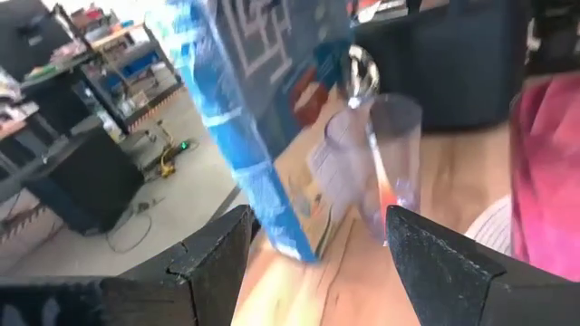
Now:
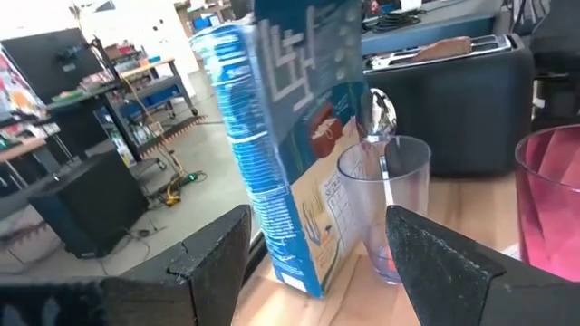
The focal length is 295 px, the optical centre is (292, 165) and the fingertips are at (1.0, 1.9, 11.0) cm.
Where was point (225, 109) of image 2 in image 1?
[192, 87]
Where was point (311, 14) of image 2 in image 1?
out of view
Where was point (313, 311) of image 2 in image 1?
[312, 274]
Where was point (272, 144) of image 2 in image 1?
[249, 120]
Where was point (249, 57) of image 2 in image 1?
[210, 29]
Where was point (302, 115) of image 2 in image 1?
[281, 84]
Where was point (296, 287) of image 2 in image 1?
[292, 255]
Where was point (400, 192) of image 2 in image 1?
[390, 157]
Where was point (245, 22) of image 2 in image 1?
out of view
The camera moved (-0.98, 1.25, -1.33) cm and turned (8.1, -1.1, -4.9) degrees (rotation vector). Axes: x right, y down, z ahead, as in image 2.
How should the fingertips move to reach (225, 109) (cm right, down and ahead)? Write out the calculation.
In image 1: (192, 87)
Lens distortion: small
With the camera's turn undone = (192, 87) rotated by (-8.1, 1.1, 4.9) degrees = (206, 123)
Disparity in x = 206 - 225 = -19 px
Pixels from centre = 206 - 292 = -86 px
Depth = (focal length * move right - pixels from centre * move ahead) / disparity = (295 * (-0.98) - (-86) * (-1.33)) / (-19) = (-289.1 - 114.38) / (-19) = -403.48 / (-19) = 21.2 cm
Right of the camera = (x - centre x) * depth / focal length = (225 - 292) * 21.2 / 295 = -4.8 cm
Down from the camera = (y - centre y) * depth / focal length = (109 - 165) * 21.2 / 295 = -4.0 cm
From the fingertips = (right, down, depth) - fingertips = (-4.8, -4.0, 21.2) - (1.0, 1.9, 11.0) = (-5.8, -5.9, 10.2) cm
Would closing now pinch that exact spot? no
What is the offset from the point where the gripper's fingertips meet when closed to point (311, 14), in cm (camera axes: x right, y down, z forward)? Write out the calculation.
In image 1: out of view, so can't triangulate
Estimated depth: about 25.1 cm
Right of the camera: about 1.6 cm
Down from the camera: about -13.1 cm
From the fingertips = (right, down, depth) - fingertips = (1.6, -13.1, 25.1) - (1.0, 1.9, 11.0) = (0.6, -15.0, 14.1) cm
Would closing now pinch that exact spot? no
